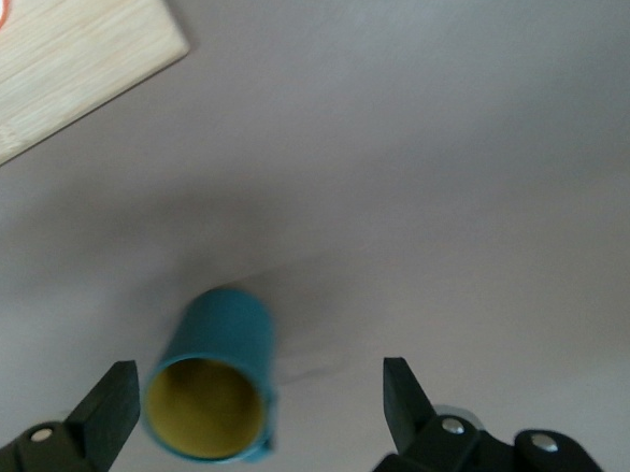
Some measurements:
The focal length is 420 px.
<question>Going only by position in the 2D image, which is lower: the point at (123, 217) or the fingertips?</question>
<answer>The fingertips.</answer>
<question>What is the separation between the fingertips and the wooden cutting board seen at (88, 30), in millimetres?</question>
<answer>233 millimetres.</answer>
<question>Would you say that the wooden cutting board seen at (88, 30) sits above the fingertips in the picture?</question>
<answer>Yes.</answer>
